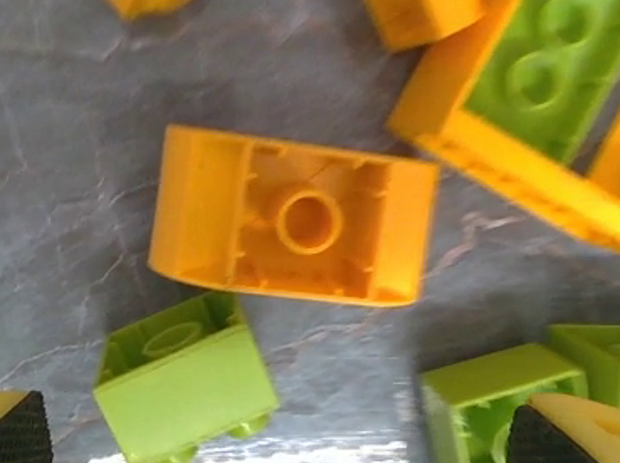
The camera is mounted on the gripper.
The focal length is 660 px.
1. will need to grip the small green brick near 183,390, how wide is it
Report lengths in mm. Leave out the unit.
32
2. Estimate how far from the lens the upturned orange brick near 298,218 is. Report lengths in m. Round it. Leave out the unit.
0.14
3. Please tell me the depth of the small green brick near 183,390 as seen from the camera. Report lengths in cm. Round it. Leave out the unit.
13
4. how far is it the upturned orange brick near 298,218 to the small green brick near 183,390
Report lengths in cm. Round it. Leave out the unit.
4
